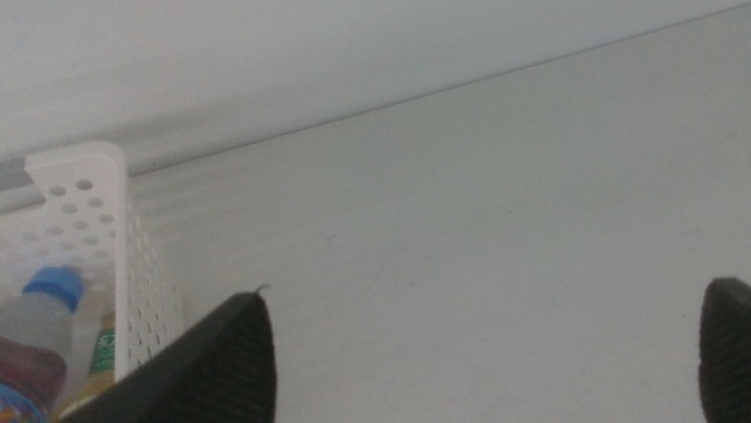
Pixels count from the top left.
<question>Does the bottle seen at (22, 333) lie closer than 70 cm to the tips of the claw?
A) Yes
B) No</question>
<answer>A</answer>
